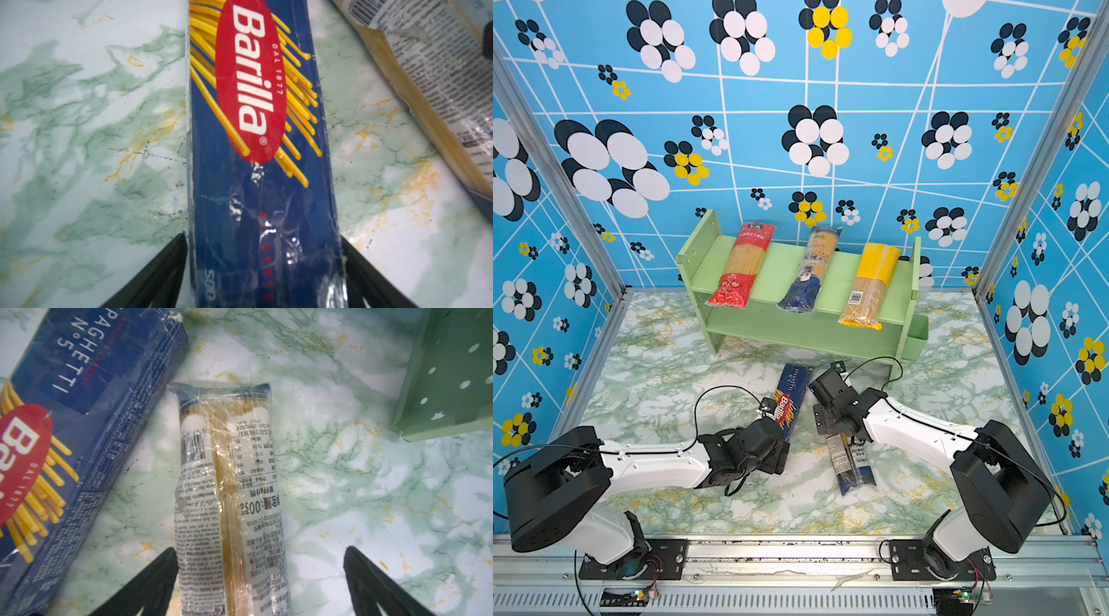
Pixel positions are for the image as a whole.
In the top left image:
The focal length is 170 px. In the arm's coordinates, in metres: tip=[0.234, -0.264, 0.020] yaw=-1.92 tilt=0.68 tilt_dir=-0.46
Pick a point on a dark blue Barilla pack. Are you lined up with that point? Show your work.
Dark blue Barilla pack: at (256, 160)
Where the gripper would land if lowered straight down: (254, 242)
Error right in the image ≈ -0.001 m
Error up in the image ≈ 0.039 m
Image right, in the arm's axes = (cos(yaw), sin(yaw)) = (cos(-1.92), sin(-1.92)) = (-0.342, -0.940)
Image up, in the arm's axes = (-sin(yaw), cos(yaw)) = (0.940, -0.342)
Move = error right * image right + error up * image up = -0.001 * (-0.342, -0.940) + 0.039 * (0.940, -0.342) = (0.037, -0.012) m
Target = tip + move = (0.234, -0.264) + (0.037, -0.012) = (0.271, -0.276) m
Length of the move = sqrt(0.037^2 + (-0.012)^2) = 0.039 m
Lined up (within 0.02 m)? 0.039 >= 0.02, so no
